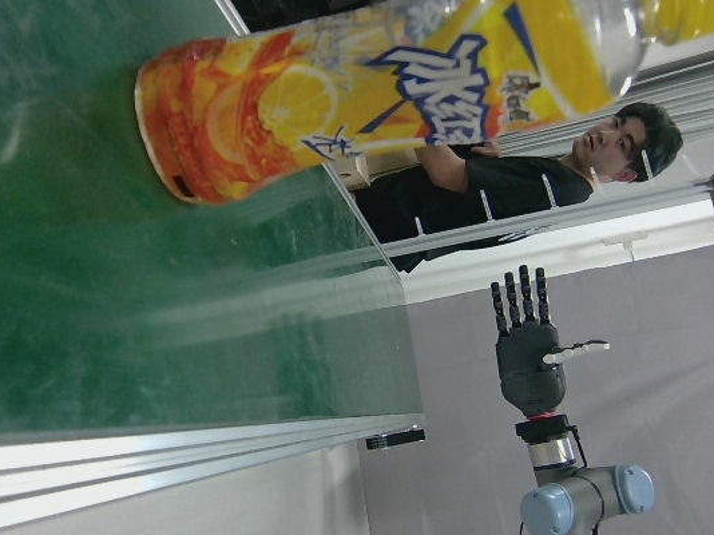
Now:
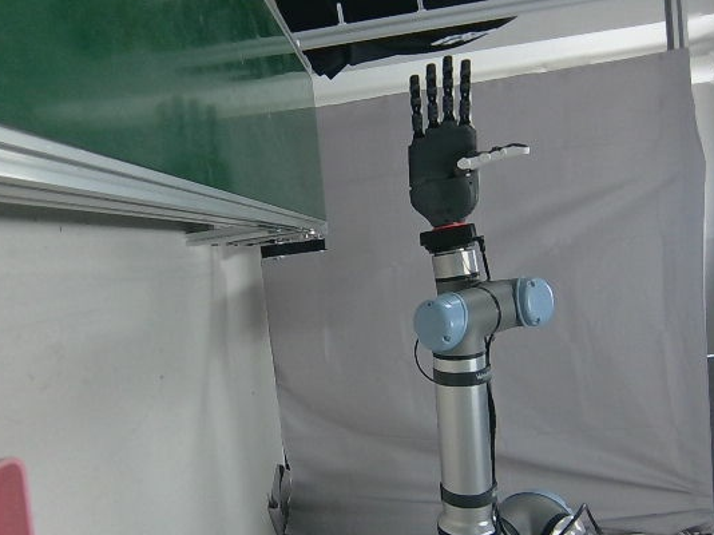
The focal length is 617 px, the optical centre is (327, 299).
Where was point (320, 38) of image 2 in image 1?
[402, 247]
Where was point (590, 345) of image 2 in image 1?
[696, 527]
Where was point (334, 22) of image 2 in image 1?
[415, 234]
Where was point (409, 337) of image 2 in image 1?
[511, 524]
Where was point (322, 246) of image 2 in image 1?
[422, 436]
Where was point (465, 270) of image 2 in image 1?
[562, 458]
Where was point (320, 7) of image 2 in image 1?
[399, 220]
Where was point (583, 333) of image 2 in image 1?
[687, 514]
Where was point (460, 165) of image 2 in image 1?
[546, 360]
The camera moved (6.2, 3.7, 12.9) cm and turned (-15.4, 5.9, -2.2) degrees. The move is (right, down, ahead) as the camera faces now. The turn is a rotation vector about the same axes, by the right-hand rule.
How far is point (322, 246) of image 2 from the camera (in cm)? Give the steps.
Same point in image 1: (422, 436)
Lens distortion: small
Without the rotation = (422, 436) rotated by (15.4, -5.9, 2.2) degrees = (354, 270)
Parallax in x = 354 − 322 = 32 px
Pixels from centre = 354 − 327 = 27 px
Depth = (focal length × move right − pixels from centre × move ahead) / parallax = (617 × 6.2 − 27 × 12.9) / 32 = (3825.4 − 348.3) / 32 = 3477.1 / 32 = 108.7 cm
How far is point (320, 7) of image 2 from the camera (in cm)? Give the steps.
Same point in image 1: (399, 220)
Lens distortion: small
Without the rotation = (399, 220) rotated by (15.4, -5.9, 2.2) degrees = (344, 44)
Parallax in y = 44 − 7 = 37 px
Pixels from centre = 44 − 299 = -255 px
Depth = (focal length × move down − pixels from centre × move ahead) / parallax = (617 × 3.7 − (-255) × 12.9) / 37 = (2282.9 − (-3289.5)) / 37 = 5572.4 / 37 = 150.6 cm
